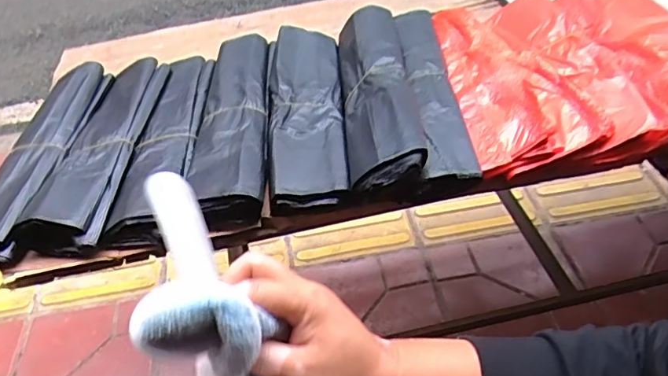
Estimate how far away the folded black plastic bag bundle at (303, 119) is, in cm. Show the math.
Opposite edges: (303, 28), (309, 209)
True span ≈ 22.2 cm
Span in the image = √((309 − 303)² + (209 − 28)²) = 181 px
Focal length ≈ 520 px
Distance = focal length × true span / span in the image = 520 × 22.2 / 181 = 63.8 cm
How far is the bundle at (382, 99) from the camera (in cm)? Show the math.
Opposite edges: (369, 5), (390, 185)
True span ≈ 21.8 cm
Span in the image = √((390 − 369)² + (185 − 5)²) = 181 px
Distance = focal length × true span / span in the image = 520 × 21.8 / 181 = 62.6 cm
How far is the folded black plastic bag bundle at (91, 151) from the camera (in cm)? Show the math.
Opposite edges: (167, 66), (42, 255)
True span ≈ 28.0 cm
Span in the image = √((167 − 42)² + (255 − 66)²) = 227 px
Distance = focal length × true span / span in the image = 520 × 28.0 / 227 = 64.1 cm
